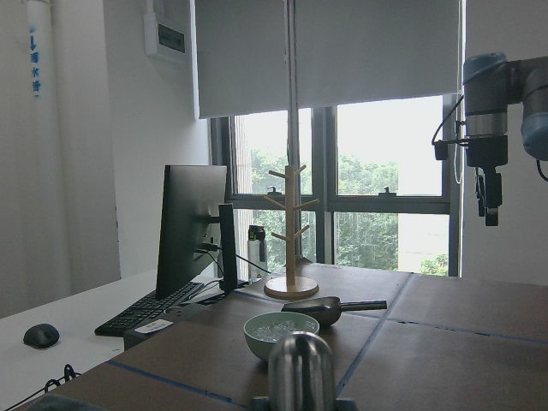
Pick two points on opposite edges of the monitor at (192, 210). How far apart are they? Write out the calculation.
True size ≈ 31.7 cm
Opposite edges: (187, 283), (196, 165)
Size in the image = √((196 - 187)² + (283 - 165)²) = 118 px
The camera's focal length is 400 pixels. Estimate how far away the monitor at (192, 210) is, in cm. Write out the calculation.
Depth = focal length · true size / size in the image = 400 · 31.7 / 118 = 107.5 cm
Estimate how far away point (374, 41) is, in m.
2.426
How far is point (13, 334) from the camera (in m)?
1.091
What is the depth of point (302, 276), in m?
1.222
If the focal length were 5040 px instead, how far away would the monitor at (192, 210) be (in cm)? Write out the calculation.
Depth = focal length · true size / size in the image = 5040 · 31.7 / 118 = 1354.0 cm
